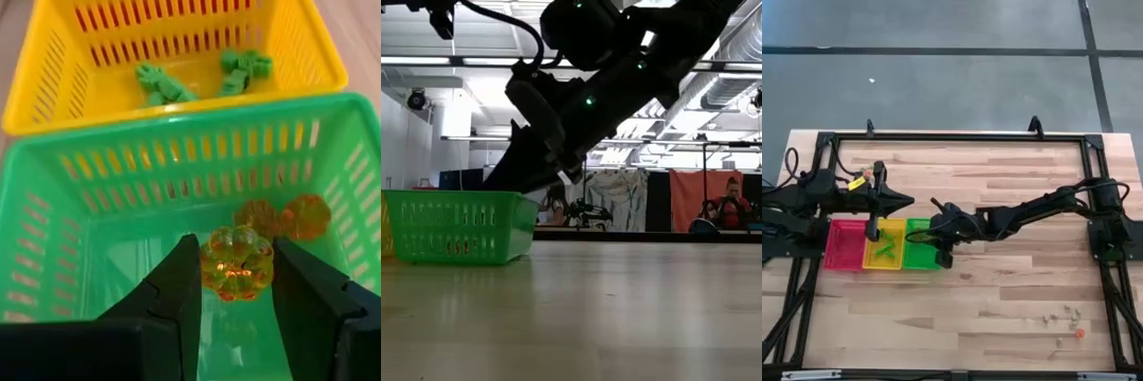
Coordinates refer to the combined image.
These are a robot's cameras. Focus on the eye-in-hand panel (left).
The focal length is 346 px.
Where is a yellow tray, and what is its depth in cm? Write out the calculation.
Position in the image: (45, 96)
Opposite edges: (16, 69), (325, 27)
Apparent size = √((325 - 16)² + (69 - 27)²) = 312 px
Real size ≈ 15.2 cm
Distance = focal length × real size / apparent size = 346 × 15.2 / 312 = 16.9 cm
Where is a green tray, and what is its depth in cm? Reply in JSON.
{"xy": [76, 192], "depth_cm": 16.8}
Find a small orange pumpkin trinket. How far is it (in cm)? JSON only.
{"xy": [235, 265], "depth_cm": 10.0}
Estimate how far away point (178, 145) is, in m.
0.154
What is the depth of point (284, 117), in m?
0.148
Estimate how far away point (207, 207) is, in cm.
18.4
